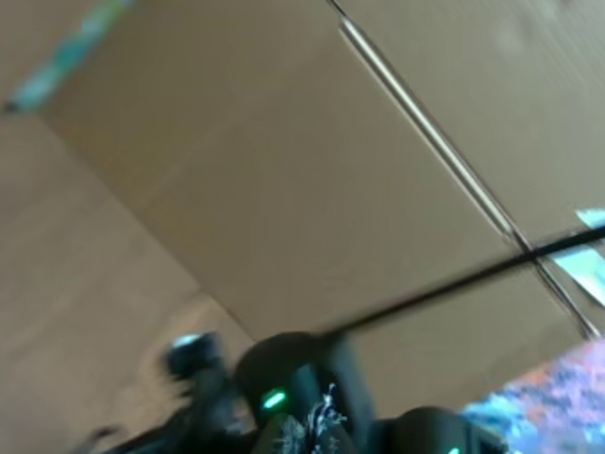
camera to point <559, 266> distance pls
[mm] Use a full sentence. The depth of point <559, 266> is 854 mm.
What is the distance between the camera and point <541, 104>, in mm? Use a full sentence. The distance between the lens and point <541, 104> is 781 mm.
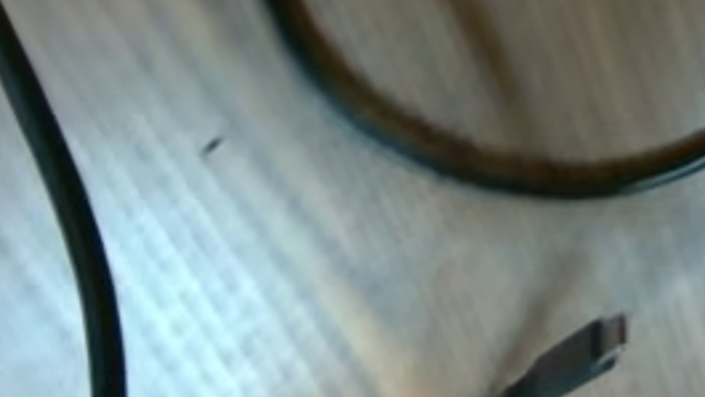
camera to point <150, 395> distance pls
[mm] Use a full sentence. The depth of point <150, 395> is 233 mm.
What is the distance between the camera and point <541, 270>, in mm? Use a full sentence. The distance between the lens and point <541, 270> is 198 mm.
